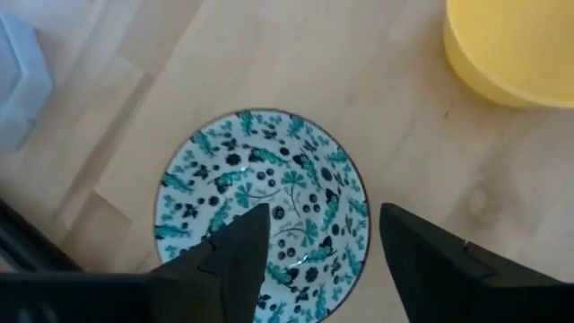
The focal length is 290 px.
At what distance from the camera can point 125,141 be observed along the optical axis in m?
0.216

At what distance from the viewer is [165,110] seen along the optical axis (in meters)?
0.214

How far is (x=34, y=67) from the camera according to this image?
0.237 meters

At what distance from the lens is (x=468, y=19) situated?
188 millimetres

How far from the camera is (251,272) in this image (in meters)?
0.083

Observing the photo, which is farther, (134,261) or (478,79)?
(134,261)

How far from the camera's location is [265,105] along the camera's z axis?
0.672 feet

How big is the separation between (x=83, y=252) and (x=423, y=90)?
271 mm

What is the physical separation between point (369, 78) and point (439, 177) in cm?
7.9

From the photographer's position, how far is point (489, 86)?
0.150 m

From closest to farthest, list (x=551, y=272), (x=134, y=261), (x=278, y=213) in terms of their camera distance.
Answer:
(x=278, y=213) < (x=551, y=272) < (x=134, y=261)

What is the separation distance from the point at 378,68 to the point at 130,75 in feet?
0.601

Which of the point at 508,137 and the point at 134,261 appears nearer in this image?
the point at 508,137

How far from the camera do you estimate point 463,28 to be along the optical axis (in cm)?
18.8

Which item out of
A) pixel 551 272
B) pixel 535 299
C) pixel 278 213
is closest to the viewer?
pixel 535 299

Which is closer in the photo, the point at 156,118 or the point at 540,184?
the point at 540,184

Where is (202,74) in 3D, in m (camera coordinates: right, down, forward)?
(-0.064, -0.067, 0.213)

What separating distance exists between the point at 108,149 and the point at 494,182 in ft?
0.884

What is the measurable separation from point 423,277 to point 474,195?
0.455 ft

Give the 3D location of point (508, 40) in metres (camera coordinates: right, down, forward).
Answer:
(0.139, -0.078, 0.182)

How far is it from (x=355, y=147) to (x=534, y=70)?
118 millimetres

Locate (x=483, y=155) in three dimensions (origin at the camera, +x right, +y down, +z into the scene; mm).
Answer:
(123, -6, 183)

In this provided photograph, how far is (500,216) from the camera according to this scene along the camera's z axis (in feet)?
0.587
